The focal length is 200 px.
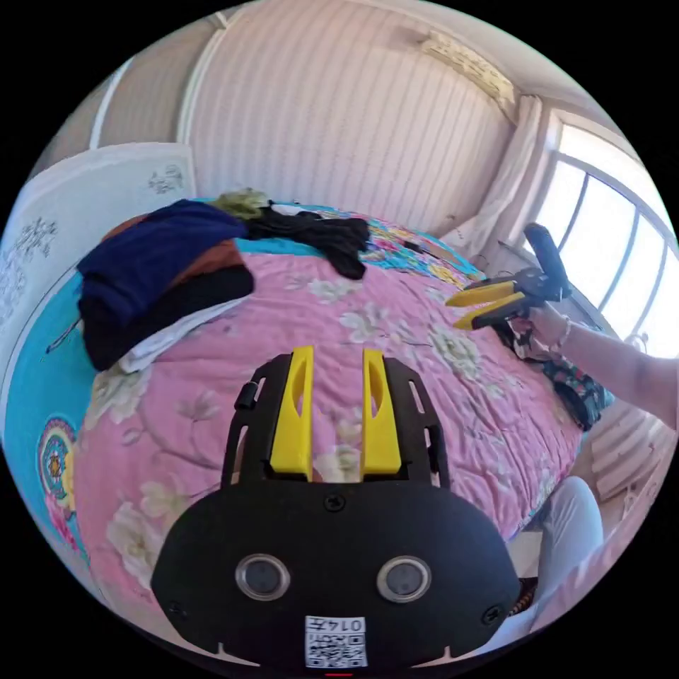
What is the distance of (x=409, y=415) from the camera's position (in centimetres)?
7.9

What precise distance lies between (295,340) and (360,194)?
5.854 feet

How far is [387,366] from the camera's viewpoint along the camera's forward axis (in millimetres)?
104

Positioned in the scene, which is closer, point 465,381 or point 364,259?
point 465,381

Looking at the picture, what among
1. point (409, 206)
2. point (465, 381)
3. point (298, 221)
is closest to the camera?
point (465, 381)

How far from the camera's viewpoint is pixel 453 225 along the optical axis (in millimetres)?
1784

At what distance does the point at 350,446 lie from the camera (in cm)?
25.8

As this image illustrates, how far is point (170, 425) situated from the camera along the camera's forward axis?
19.9 cm

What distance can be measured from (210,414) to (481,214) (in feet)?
8.45

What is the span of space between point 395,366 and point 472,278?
1.43 m

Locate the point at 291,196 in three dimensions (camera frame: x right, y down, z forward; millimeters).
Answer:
(-435, -1287, 1389)

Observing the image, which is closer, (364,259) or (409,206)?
(364,259)

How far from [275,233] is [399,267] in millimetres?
564

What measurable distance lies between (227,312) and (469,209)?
8.404 feet

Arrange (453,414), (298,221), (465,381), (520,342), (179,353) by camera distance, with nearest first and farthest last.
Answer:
(179,353) → (453,414) → (465,381) → (520,342) → (298,221)

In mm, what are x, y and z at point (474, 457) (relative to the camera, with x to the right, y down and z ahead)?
(250, 207, 289)

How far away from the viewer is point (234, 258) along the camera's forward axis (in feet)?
1.09

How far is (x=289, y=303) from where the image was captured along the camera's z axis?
0.44 m

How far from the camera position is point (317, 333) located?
40.0cm

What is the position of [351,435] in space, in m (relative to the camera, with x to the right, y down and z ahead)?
(0.015, 0.127, 0.272)

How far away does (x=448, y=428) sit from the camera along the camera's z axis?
0.33m

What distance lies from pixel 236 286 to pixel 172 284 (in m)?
0.13

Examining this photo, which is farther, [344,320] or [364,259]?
[364,259]
